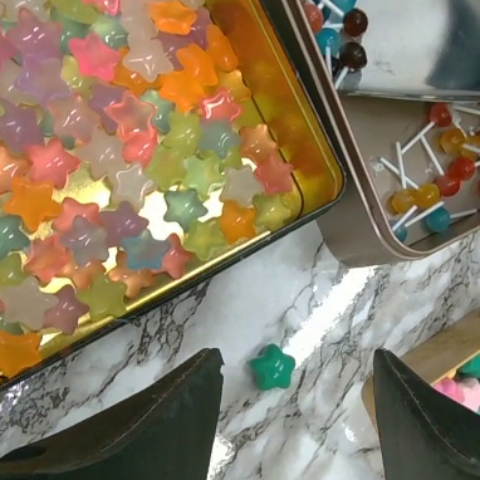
If a detector's box for the green star at x=273, y=367 landed squarely on the pink star at x=97, y=59, is the box displaced to the right or left of where it belongs?
(A) left
(B) right
Answer: A
Which way in the image should the pink star at x=97, y=59 be dragged so it ends up nearer the green star at x=273, y=367, right or left?
(A) right
(B) left
Answer: A
